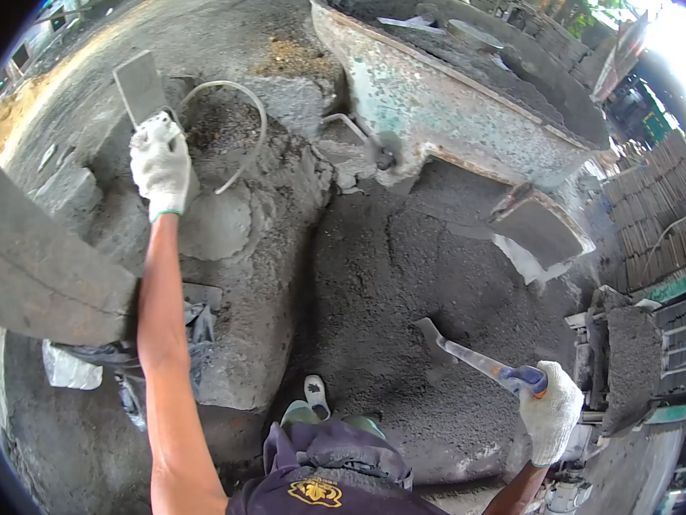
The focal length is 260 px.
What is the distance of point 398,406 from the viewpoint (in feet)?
3.77

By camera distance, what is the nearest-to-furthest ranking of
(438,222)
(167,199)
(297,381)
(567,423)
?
(567,423) → (167,199) → (438,222) → (297,381)

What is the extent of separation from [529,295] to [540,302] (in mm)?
253

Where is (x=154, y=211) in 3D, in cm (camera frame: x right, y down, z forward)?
(-28.8, -7.1, 32.2)

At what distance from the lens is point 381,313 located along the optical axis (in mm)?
1047

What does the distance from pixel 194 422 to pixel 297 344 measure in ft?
3.27

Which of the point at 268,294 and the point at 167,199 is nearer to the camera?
the point at 167,199

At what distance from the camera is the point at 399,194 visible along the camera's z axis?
98.8 cm

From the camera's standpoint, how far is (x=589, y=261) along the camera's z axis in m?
1.53

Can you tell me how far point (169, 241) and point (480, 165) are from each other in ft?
2.71

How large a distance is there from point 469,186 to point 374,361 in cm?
87.3

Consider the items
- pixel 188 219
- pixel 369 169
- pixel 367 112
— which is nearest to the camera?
pixel 188 219

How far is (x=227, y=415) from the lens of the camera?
92.3cm

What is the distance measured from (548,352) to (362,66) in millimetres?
1885

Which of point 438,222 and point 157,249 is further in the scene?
point 438,222

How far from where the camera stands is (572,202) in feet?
5.67

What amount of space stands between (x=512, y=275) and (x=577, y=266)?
118.9cm

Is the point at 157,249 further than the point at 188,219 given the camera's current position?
No

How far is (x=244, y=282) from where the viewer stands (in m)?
0.73

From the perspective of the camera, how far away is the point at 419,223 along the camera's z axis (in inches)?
41.62

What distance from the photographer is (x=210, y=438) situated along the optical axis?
2.776 ft

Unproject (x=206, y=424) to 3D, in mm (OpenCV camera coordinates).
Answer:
(-601, 707, 851)

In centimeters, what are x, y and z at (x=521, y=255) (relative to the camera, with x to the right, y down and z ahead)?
(91.9, -1.3, 114.0)
